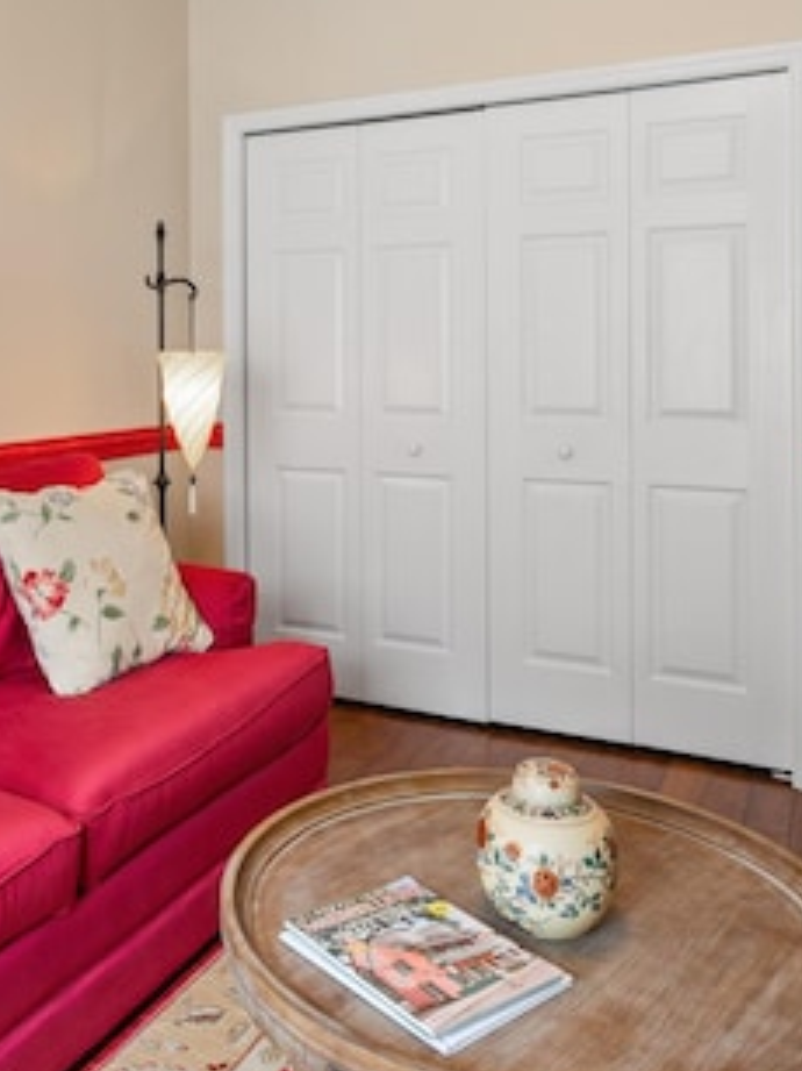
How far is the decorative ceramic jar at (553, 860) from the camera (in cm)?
130.8
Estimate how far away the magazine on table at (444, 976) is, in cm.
123.9
